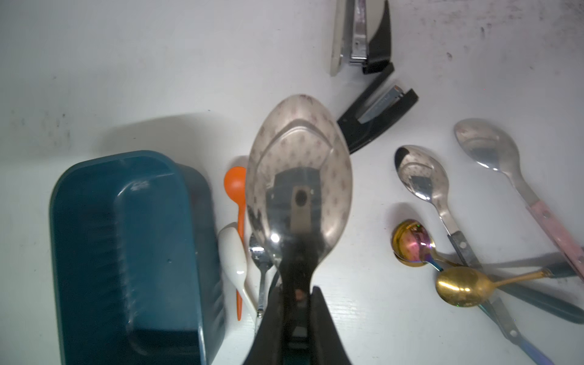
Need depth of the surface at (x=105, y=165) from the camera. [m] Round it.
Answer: 0.23
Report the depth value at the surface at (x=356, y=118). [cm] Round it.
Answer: 21
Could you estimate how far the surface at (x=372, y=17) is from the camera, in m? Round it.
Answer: 0.21
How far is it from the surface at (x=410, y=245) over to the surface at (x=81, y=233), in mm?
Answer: 373
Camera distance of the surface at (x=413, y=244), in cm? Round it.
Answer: 21
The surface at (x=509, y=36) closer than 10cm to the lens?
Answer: nope
